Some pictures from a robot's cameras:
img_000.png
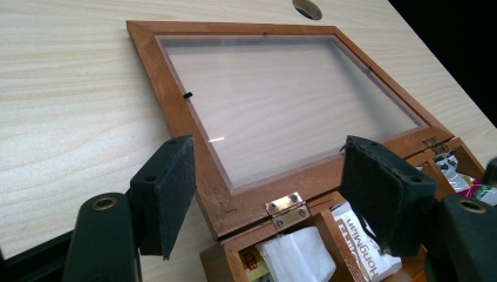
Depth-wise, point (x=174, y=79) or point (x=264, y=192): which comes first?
point (x=264, y=192)
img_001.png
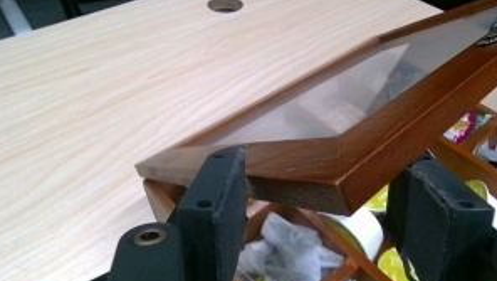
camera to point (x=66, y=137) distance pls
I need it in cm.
34.6 cm
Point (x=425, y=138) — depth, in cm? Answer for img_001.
8.9 cm
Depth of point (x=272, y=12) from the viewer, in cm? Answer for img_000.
32.9 cm
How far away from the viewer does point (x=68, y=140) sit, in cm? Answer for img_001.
34.4 cm
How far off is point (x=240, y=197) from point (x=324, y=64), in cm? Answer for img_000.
23.7 cm
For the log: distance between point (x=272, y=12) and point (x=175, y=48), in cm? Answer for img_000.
15.8 cm
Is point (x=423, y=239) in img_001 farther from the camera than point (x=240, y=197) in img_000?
no
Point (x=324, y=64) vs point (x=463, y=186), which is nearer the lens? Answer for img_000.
point (x=463, y=186)
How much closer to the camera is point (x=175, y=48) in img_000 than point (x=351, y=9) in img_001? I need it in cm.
28.7 cm
